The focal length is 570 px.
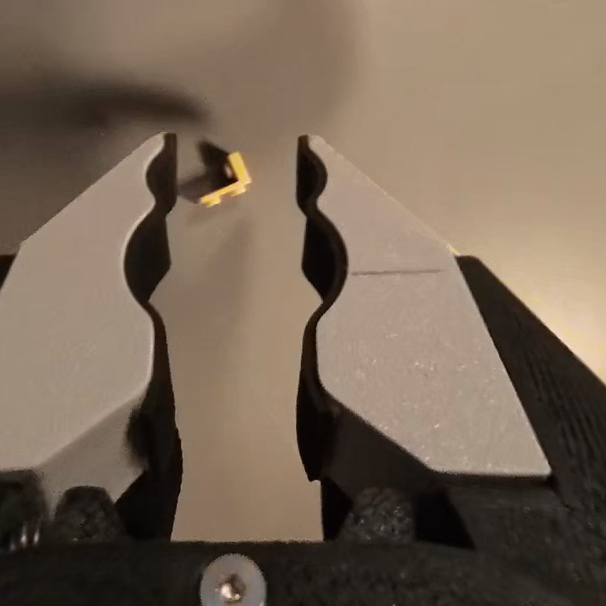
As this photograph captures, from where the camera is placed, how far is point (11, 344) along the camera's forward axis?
3.04 inches

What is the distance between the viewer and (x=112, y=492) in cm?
7.8

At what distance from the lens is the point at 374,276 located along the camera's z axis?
0.305 feet

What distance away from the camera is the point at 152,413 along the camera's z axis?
74 mm

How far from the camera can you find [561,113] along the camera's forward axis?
198 mm

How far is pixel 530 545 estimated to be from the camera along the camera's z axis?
0.066 metres

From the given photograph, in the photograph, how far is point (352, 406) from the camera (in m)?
0.075

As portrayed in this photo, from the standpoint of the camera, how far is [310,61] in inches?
6.71

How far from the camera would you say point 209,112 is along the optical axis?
16.3 cm
